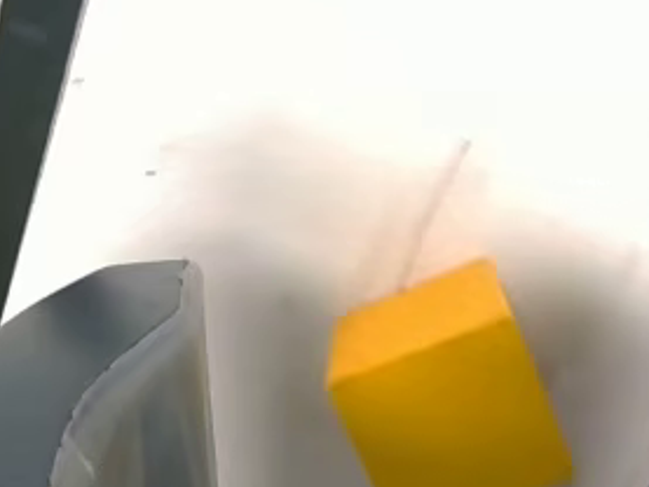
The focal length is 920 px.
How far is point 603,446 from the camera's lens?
0.234 meters

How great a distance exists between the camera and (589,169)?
0.216 meters

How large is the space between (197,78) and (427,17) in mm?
52

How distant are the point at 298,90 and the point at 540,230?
6.4 centimetres

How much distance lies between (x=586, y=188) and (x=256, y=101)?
0.077 metres

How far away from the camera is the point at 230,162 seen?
0.219 meters

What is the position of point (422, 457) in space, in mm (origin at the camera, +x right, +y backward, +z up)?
(20, -193, -45)

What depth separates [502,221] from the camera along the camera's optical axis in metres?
0.220

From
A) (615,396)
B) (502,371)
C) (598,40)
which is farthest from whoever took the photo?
(615,396)

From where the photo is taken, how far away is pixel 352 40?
211 mm

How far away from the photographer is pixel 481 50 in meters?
0.210

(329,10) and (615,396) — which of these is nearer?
(329,10)

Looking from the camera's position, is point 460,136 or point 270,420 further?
point 270,420

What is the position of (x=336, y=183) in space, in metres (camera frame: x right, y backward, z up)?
(0.002, -0.220, 0.014)

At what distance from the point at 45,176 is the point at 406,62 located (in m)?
0.089

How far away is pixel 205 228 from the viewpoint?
224 mm

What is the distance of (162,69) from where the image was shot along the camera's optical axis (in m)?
0.214
